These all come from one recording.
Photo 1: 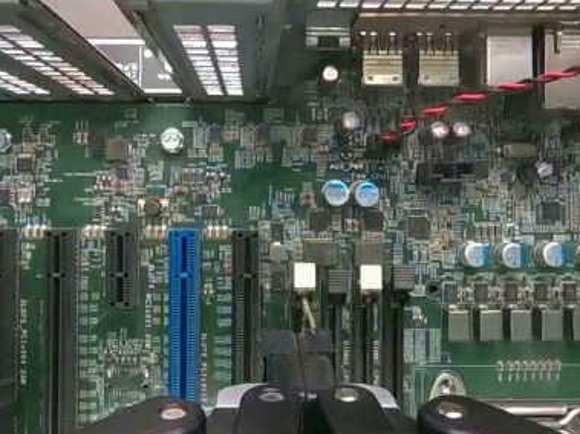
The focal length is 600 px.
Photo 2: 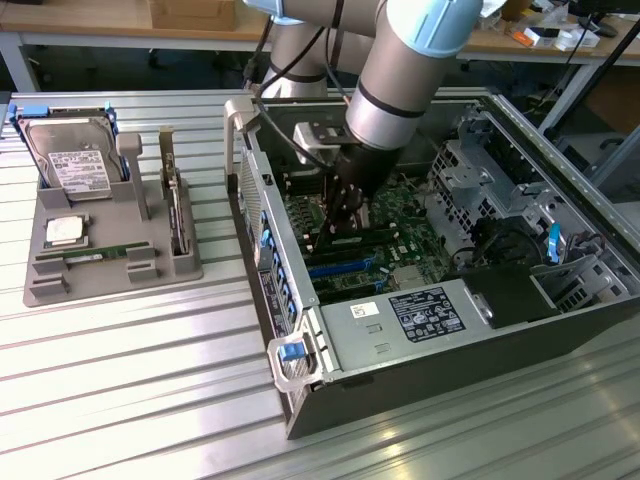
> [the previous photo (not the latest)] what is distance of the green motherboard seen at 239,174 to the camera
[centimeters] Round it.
20
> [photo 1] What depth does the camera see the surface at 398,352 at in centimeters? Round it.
20
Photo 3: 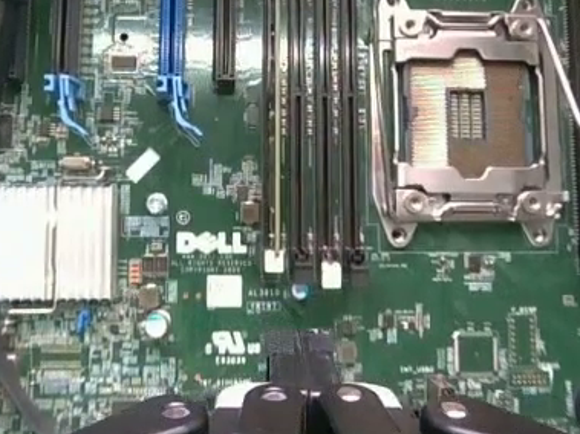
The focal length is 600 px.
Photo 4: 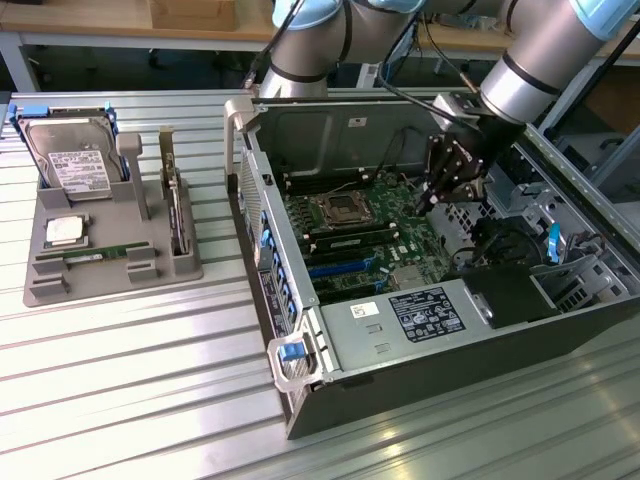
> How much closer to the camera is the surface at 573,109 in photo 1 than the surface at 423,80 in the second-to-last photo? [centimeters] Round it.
5
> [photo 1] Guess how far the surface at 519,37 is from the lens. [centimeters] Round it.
18
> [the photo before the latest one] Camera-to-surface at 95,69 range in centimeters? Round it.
23
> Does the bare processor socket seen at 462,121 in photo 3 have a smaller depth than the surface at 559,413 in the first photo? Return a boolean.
False
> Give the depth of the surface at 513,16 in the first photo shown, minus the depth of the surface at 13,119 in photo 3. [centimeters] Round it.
-5
